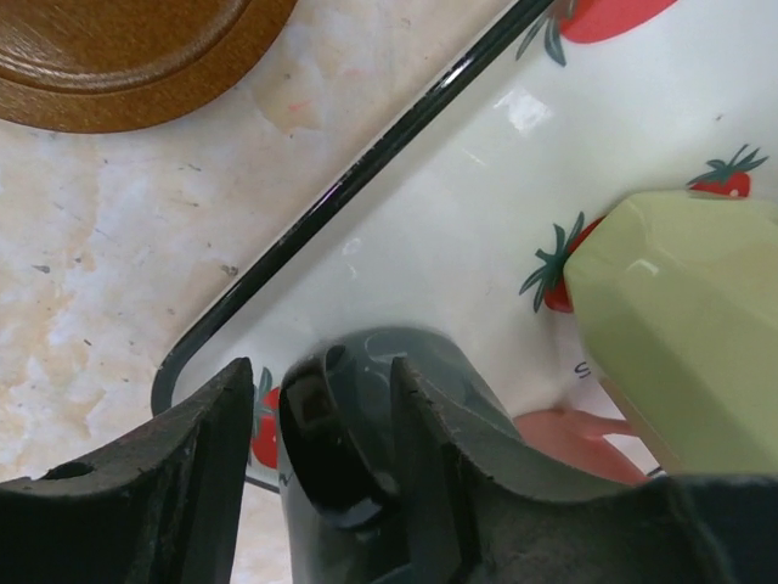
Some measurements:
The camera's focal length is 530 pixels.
Operator: What's the remaining forward stroke to the white strawberry-print tray seen at (340, 195)? Give it in mm. A rough figure will do.
Robot: 36mm
Operator: In order to align with the light green cup seen at (717, 329), should the arm translate left or right?
Robot: Right
Operator: whats the distance to the dark green-black glazed cup seen at (340, 449) from the gripper fingers
Give it in mm. A rough figure will do.
Robot: 23mm
Operator: Give the horizontal offset in the image from the fingertips to the white strawberry-print tray seen at (340, 195). Give it in mm. A rough figure will do.
Robot: 6mm to the right
